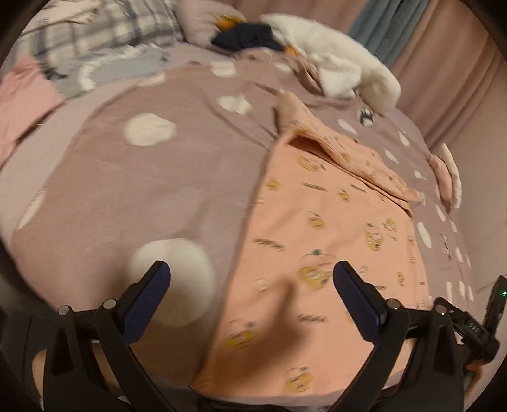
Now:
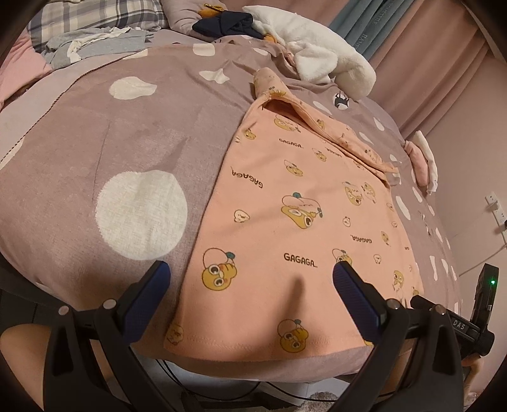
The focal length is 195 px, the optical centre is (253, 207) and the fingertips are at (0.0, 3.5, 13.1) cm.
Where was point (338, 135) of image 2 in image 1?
[363, 166]
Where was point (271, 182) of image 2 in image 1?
[292, 243]
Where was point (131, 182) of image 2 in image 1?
[159, 253]
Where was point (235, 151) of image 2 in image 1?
[258, 215]
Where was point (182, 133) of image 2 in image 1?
[203, 191]
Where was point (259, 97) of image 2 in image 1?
[282, 133]
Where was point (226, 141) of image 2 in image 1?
[248, 196]
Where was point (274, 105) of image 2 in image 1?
[299, 141]
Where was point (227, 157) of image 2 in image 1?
[250, 222]
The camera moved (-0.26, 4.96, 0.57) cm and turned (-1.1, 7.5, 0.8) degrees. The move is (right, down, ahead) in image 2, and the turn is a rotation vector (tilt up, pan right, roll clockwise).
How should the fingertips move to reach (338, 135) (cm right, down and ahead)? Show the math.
Match in image 1: (363, 166)
Lens distortion: too large to triangulate
Depth by eye: about 29.3 cm
Right of the camera: about 14.5 cm
Down from the camera: about -12.3 cm
From the fingertips = (right, down, depth) - fingertips = (14.5, -12.3, 29.3) - (0.0, 3.5, 13.1) = (14.5, -15.8, 16.2) cm
Would the fingertips close on that exact spot? no
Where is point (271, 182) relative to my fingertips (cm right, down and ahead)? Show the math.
Match in image 1: (292, 243)
Lens distortion: small
Without the rotation = (292, 243) rotated by (1.1, -7.5, -0.8) degrees = (266, 238)
Shift in y = 238 - 182 = 56 px
Pixels from centre = 238 - 207 = 31 px
Depth = (focal length * move down - pixels from centre * move ahead) / shift = (195 * 4.96 - 31 * 0.57) / 56 = (967.2 - 17.67) / 56 = 949.53 / 56 = 17.0 cm
Right of the camera = (x - centre x) * depth / focal length = (271 - 253) * 17.0 / 195 = 1.6 cm
Down from the camera = (y - centre y) * depth / focal length = (182 - 207) * 17.0 / 195 = -2.2 cm
From the fingertips = (right, down, depth) - fingertips = (1.6, -2.2, 17.0) - (0.0, 3.5, 13.1) = (1.6, -5.7, 3.9) cm
Would the fingertips close on that exact spot? no
